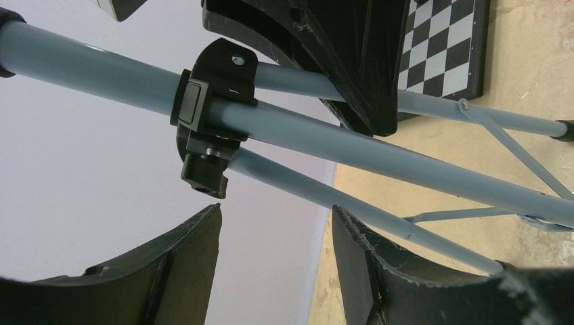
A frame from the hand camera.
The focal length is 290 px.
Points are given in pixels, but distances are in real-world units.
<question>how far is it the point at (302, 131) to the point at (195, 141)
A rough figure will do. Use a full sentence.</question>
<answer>In the real scene, the point at (302, 131) and the point at (195, 141) are separated by 4 cm, point to point.</answer>
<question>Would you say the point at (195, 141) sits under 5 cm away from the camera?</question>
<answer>no</answer>
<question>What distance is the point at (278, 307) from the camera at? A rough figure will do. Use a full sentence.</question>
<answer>The image puts the point at (278, 307) at a depth of 62 cm.</answer>
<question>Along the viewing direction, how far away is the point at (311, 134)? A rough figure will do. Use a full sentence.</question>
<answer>The distance between the lens and the point at (311, 134) is 12 cm.</answer>
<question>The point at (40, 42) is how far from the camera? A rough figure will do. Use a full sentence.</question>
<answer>Relative to the camera, the point at (40, 42) sits at a depth of 11 cm.</answer>
